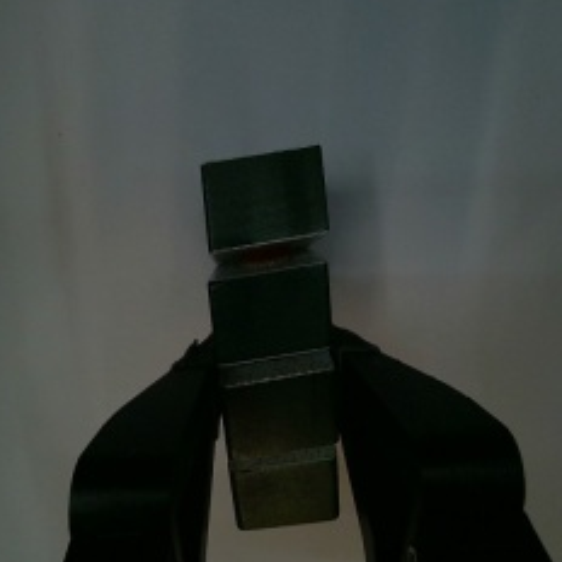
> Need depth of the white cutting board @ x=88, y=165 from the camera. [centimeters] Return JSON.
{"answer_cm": 17.6}
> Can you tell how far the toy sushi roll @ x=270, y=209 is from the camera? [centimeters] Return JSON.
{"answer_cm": 10.7}
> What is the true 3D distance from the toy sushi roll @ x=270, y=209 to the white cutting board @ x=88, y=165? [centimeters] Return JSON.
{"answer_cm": 11.0}
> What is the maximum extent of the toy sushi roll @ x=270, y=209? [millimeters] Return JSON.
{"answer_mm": 33}
